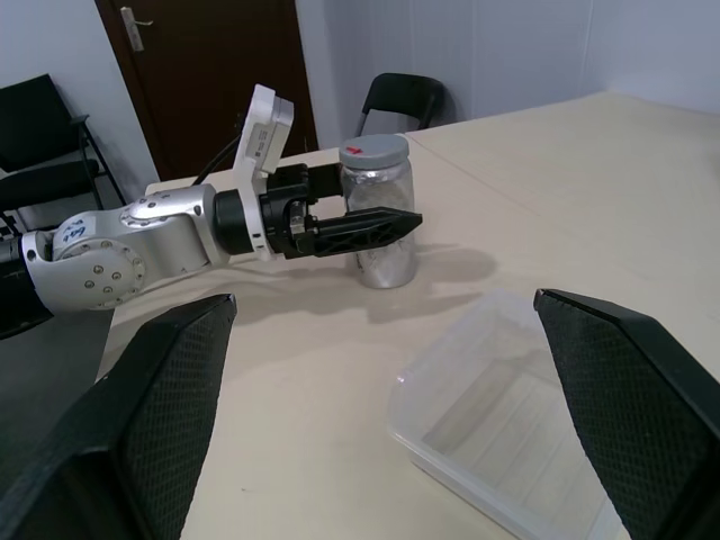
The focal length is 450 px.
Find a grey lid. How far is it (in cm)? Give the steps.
Location: (366, 152)
Opposite edges: (340, 154), (408, 149)
Span in the image = sqrt((408 - 340)^2 + (154 - 149)^2) = 68 px
Actual span ≈ 4.9 cm
Depth = focal length * actual span / span in the image = 450 * 4.9 / 68 = 32.4 cm
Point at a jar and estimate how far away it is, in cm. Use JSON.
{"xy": [376, 174], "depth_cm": 31.5}
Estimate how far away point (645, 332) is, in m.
0.072
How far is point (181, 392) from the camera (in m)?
0.071
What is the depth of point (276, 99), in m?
0.281
